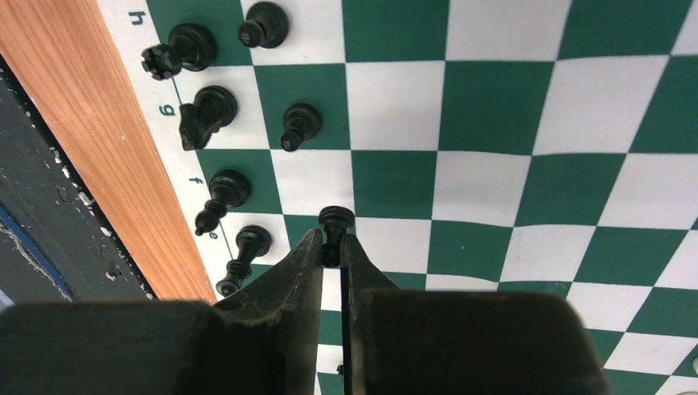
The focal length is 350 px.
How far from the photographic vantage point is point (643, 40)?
0.116 metres

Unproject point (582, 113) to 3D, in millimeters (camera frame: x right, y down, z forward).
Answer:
(89, -31, 132)

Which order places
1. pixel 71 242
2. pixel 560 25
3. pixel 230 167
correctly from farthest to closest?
1. pixel 71 242
2. pixel 230 167
3. pixel 560 25

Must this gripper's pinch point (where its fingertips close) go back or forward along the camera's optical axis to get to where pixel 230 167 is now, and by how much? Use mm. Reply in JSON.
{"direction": "forward", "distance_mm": 19}

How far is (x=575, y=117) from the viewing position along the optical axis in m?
0.133

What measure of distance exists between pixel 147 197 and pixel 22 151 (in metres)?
0.067

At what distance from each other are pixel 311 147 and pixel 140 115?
0.266 ft

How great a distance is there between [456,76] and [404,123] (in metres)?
0.026

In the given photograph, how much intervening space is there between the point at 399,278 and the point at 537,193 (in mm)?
83

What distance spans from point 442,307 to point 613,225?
16.7 centimetres

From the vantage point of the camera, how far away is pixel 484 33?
0.122 metres

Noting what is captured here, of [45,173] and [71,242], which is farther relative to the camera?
[71,242]

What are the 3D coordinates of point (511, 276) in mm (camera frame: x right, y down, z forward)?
(86, 42, 182)

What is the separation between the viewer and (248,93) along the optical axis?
0.147 meters

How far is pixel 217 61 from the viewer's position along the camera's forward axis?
141 millimetres

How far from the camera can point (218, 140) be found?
161 mm

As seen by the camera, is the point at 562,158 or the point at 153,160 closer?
the point at 562,158

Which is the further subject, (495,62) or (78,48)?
(78,48)

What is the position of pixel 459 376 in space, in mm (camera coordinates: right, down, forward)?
(10, 15, 29)

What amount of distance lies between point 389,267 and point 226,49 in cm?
13.1

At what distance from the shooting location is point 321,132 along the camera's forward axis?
0.152 meters

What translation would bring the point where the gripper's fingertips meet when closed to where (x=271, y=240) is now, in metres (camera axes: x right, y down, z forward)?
(-0.034, 0.007, 0.043)

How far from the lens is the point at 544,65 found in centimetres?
12.5

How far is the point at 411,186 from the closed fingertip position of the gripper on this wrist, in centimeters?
4.4

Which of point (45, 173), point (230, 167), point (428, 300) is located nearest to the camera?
point (428, 300)

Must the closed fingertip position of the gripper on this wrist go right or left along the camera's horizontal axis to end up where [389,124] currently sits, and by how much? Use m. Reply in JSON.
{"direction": "right", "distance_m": 0.024}

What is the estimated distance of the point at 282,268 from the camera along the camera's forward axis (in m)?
0.101
